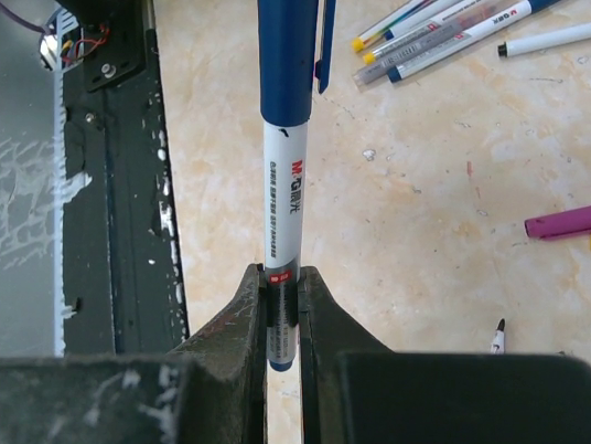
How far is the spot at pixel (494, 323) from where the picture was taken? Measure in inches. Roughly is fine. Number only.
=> 10
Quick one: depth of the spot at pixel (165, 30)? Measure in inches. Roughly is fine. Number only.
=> 17
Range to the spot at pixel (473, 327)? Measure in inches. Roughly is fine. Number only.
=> 10
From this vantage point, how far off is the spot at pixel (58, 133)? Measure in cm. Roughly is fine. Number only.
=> 44
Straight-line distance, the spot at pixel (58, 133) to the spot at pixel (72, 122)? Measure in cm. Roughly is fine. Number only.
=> 2
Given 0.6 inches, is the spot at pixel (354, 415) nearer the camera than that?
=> No
